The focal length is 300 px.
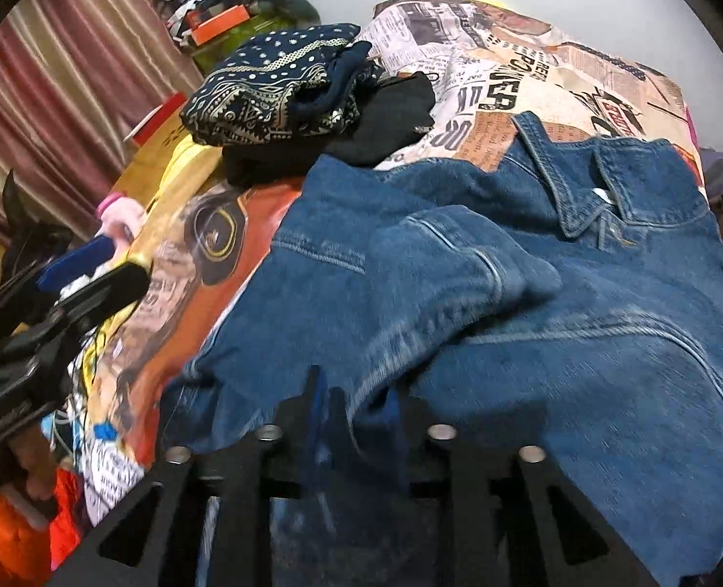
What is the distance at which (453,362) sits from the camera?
0.13 metres

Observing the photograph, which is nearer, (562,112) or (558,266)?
(558,266)

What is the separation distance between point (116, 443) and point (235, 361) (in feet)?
0.78

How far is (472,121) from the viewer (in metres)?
0.26

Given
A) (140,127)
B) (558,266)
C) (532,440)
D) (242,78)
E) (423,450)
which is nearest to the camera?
(423,450)

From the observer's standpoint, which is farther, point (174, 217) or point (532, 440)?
point (174, 217)

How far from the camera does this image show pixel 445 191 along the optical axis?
20.7 centimetres

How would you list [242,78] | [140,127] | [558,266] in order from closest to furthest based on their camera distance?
[558,266], [242,78], [140,127]

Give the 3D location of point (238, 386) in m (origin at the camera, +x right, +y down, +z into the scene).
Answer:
(-0.073, 0.056, 0.162)

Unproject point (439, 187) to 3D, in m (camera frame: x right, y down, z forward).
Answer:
(0.059, -0.080, 0.210)

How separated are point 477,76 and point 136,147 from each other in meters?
1.12

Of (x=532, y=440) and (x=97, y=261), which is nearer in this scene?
(x=532, y=440)

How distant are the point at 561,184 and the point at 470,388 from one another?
0.16 metres

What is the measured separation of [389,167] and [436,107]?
152mm

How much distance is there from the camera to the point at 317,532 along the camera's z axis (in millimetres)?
108

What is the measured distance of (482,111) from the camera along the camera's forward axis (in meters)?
0.26

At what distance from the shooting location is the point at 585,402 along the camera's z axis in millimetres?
96

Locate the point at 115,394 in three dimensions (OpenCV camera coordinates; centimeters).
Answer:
(-29.7, 12.0, 25.4)

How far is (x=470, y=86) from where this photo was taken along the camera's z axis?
0.923 ft

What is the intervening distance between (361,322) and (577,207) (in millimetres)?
167

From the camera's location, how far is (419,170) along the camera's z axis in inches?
8.78

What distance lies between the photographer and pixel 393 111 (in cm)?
31.9

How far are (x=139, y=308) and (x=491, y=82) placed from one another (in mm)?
554
